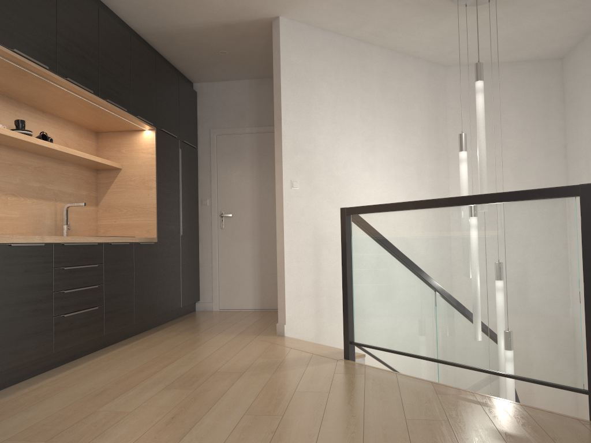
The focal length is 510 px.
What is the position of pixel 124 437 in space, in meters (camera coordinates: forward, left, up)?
(2.08, 0.69, -0.88)

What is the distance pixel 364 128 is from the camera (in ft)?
16.1

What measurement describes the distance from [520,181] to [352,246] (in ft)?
10.1

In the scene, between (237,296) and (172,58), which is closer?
(172,58)

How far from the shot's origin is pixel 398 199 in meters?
5.14

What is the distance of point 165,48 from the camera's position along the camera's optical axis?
5.01m

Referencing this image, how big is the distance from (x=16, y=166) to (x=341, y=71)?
9.33 ft

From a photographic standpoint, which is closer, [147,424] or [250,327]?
[147,424]

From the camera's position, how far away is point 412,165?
5290mm

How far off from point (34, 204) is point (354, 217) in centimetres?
250

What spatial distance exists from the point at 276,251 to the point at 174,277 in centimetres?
123

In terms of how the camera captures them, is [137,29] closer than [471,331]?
No

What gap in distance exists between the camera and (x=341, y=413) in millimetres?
2310

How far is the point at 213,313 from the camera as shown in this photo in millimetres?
5728

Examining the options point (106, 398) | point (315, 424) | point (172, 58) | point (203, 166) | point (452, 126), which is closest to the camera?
point (315, 424)

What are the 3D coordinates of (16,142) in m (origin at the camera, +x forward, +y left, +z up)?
(3.55, 1.93, 0.55)

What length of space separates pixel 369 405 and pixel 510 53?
4.36 m

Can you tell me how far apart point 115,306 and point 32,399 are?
140 centimetres

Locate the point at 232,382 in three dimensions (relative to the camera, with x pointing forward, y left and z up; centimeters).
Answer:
(287, 35, -90)

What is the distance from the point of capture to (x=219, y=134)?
6.04 m

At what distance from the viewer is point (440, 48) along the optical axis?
517cm

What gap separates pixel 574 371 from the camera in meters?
2.23

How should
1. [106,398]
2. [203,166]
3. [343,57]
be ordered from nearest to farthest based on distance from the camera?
[106,398]
[343,57]
[203,166]
